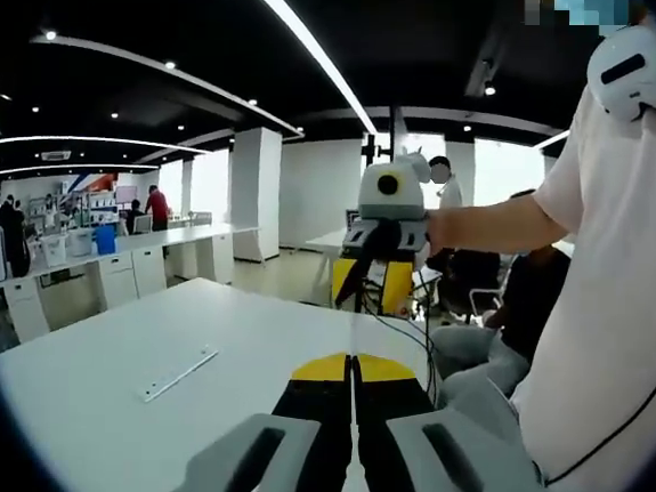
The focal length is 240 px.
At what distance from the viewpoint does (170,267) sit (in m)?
3.382

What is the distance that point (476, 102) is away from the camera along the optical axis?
9.440 feet

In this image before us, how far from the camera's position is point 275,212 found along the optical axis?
4.886 m

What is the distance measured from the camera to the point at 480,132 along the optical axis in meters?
3.862

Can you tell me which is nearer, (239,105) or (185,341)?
(185,341)

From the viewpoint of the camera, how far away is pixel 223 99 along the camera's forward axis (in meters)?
3.157

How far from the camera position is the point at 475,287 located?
5.569 ft

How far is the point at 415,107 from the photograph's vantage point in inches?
128.26

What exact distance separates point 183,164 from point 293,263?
14.516 feet

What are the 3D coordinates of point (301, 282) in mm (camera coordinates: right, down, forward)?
(-384, 528, 3473)

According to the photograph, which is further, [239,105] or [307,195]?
[307,195]

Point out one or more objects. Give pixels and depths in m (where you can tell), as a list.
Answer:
- white shirt (616, 309)
- white table (114, 367)
- white strip (179, 374): 0.481 m

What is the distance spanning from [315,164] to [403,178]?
207.44 inches

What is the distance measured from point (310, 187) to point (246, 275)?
8.312 ft

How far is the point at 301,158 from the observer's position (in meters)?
5.295

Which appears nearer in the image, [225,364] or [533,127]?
[225,364]

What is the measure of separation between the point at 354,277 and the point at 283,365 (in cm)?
50.4

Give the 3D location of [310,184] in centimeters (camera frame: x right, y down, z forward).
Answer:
(-39.2, -136.6, 526.3)
